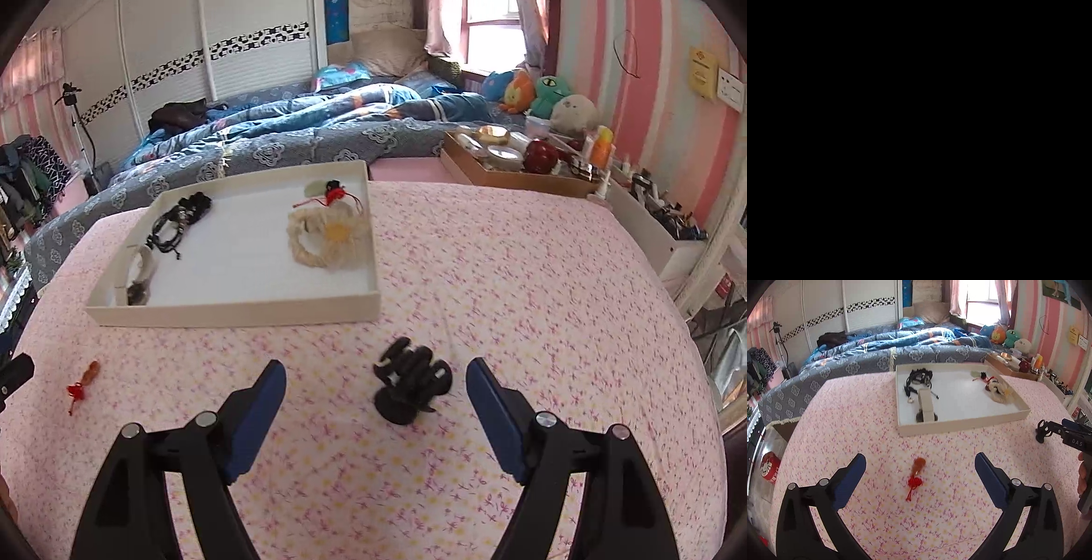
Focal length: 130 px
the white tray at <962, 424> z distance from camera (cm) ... 23.7
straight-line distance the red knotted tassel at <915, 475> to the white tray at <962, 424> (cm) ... 12.4
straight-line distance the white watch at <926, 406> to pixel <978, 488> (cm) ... 17.3
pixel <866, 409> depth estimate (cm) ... 29.1
